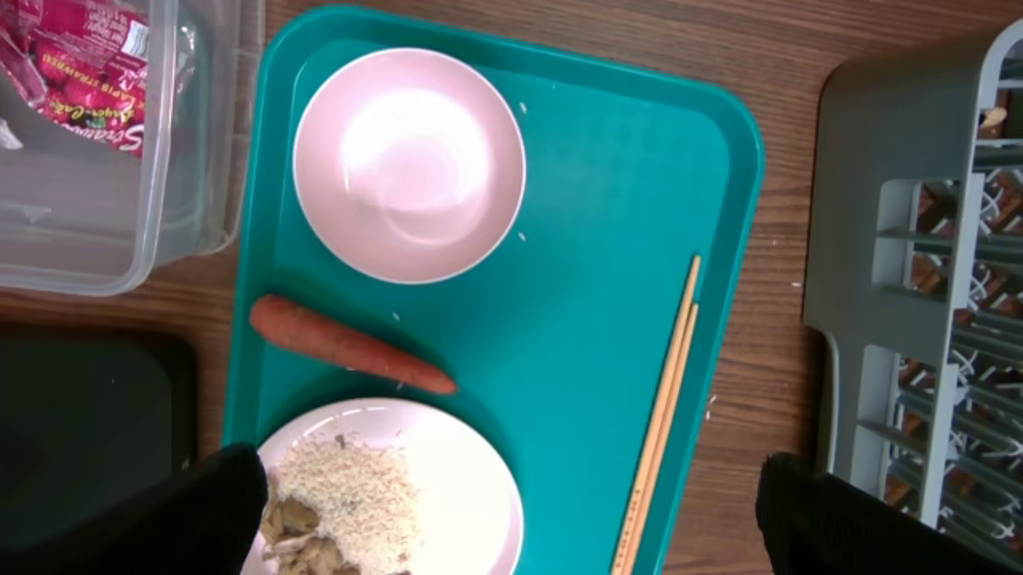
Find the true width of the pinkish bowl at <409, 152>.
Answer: 12.0 cm
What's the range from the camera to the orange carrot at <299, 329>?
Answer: 29.9 cm
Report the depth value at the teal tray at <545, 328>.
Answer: 34.1 cm
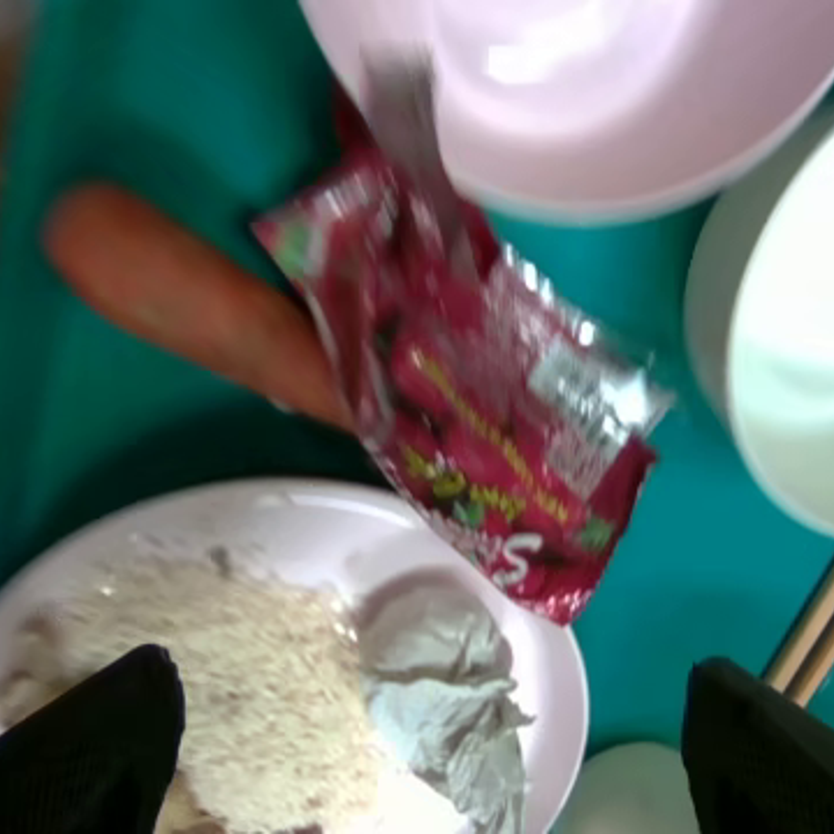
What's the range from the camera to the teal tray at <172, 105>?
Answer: 17.6 cm
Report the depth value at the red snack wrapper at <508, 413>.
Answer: 18.2 cm
